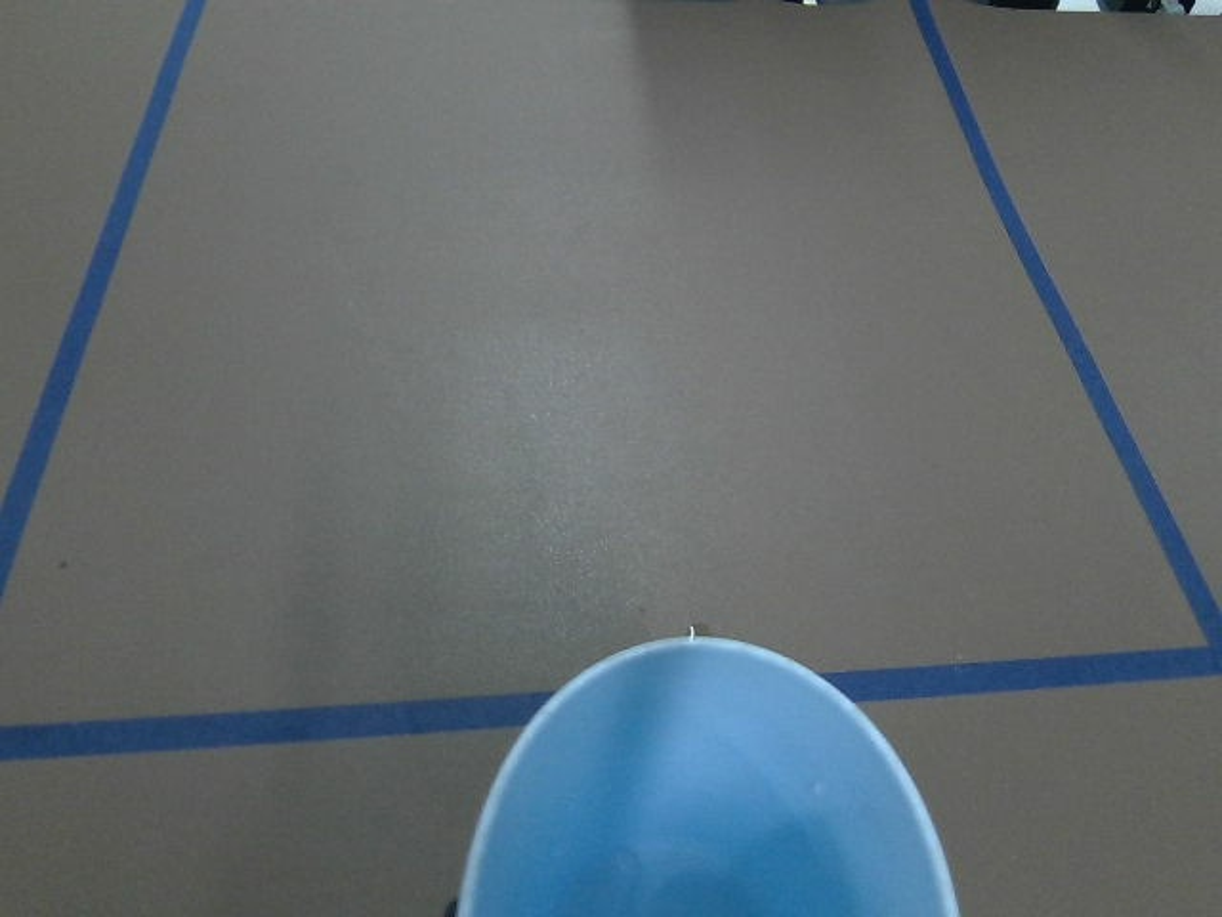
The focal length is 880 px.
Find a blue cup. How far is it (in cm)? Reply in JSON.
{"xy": [631, 784], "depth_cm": 18.3}
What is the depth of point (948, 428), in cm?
33.8
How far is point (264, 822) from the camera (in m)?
0.244
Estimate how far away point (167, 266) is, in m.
0.356
